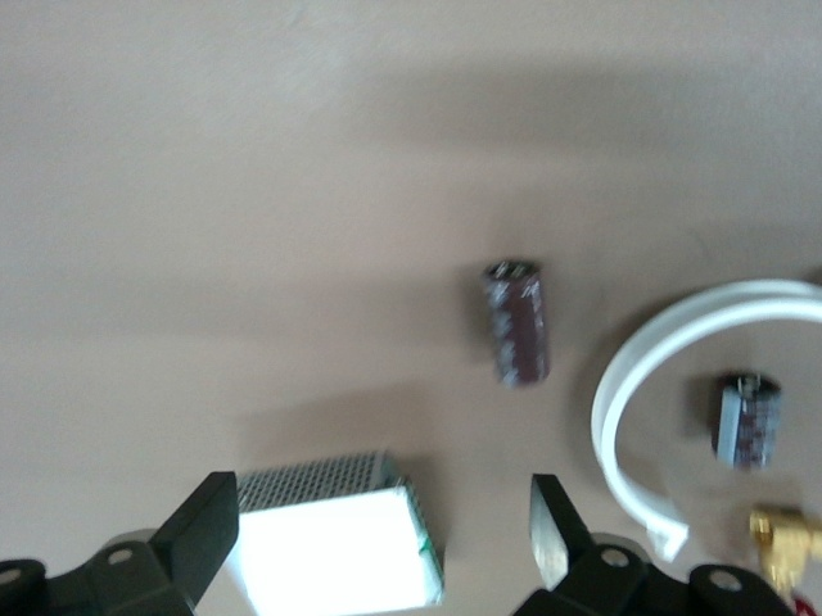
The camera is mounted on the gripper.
What's the real length of the dark cylindrical capacitor seen at <511, 282>, longest dimension, in millimetres? A rough figure will do. about 66mm
what is distance between the white curved strip seen at <712, 311> and the dark cylindrical capacitor seen at <511, 282>
Answer in millimetres. A rough figure will do. about 104mm
In this image, is the dark cylindrical capacitor seen at <511, 282> narrower than 10mm? Yes or no? no
